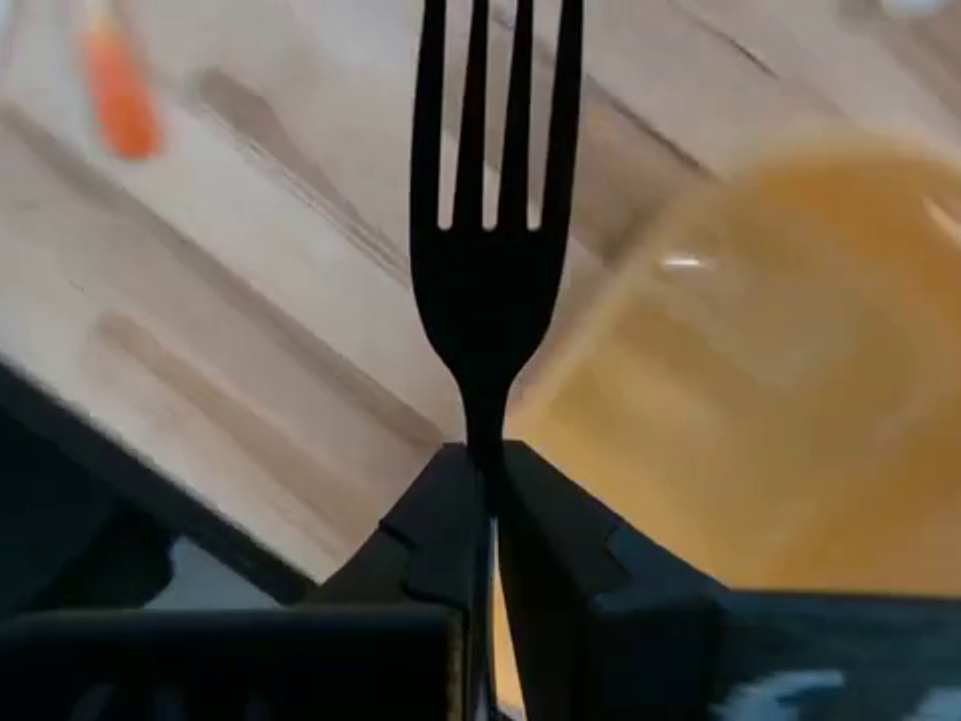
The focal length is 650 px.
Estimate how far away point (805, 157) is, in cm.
20.8
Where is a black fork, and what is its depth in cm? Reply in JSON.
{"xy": [487, 271], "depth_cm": 10.3}
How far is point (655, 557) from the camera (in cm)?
6.7
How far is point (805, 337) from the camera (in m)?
0.226
